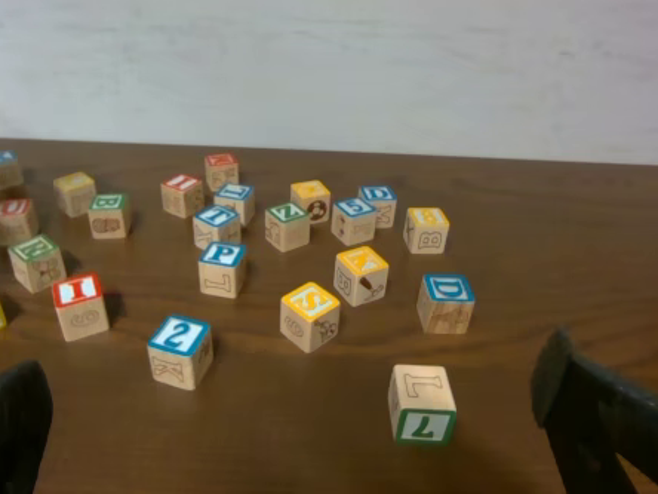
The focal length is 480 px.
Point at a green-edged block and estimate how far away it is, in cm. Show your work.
Location: (427, 425)
Opposite edges: (398, 425), (452, 428)
Size in pixels = sqrt((452 - 398)^2 + (428 - 425)^2) = 54 px
True size: about 2.9 cm
Depth = focal length * true size / size in pixels = 480 * 2.9 / 54 = 25.8 cm
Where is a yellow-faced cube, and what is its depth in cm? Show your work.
Location: (308, 306)
Opposite edges: (287, 338), (331, 294)
Size in pixels = sqrt((331 - 287)^2 + (338 - 294)^2) = 62 px
True size: about 4.2 cm
Depth = focal length * true size / size in pixels = 480 * 4.2 / 62 = 32.5 cm
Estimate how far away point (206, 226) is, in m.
0.398
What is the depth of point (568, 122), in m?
0.573
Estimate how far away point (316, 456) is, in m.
0.257
